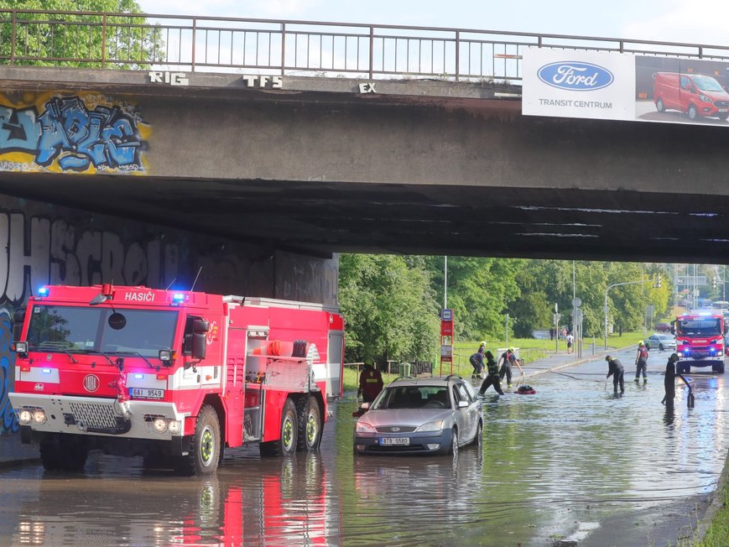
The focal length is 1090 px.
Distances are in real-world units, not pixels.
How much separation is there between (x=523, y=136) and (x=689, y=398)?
16.9 meters

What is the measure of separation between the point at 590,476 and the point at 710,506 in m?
4.08

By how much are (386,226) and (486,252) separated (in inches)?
391

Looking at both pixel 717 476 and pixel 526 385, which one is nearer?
pixel 717 476

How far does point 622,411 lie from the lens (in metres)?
32.2

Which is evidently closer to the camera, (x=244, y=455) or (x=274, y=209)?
(x=244, y=455)

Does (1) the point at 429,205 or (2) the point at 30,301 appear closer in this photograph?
(2) the point at 30,301

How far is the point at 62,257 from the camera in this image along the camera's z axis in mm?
22609

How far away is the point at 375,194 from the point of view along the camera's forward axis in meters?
21.7

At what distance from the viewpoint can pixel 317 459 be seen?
19069mm

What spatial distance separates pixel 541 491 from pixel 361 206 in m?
10.9

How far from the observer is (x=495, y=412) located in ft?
105

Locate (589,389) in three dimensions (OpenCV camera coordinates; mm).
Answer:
(9192, 4751, 44683)

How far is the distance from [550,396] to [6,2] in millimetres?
25342

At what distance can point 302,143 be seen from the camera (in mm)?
19441

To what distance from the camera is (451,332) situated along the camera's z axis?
42.2m

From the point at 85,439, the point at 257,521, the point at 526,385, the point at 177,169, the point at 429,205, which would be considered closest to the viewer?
the point at 257,521

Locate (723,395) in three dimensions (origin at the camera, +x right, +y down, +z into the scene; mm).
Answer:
(13126, 4463, 40014)

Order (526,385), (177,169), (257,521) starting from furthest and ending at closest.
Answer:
(526,385) > (177,169) > (257,521)

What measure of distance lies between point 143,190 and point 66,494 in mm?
8843

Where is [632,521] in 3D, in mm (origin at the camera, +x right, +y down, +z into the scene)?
(2987, 2767, 12203)

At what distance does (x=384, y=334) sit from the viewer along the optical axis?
49.7 metres

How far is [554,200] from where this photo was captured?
21.8 meters
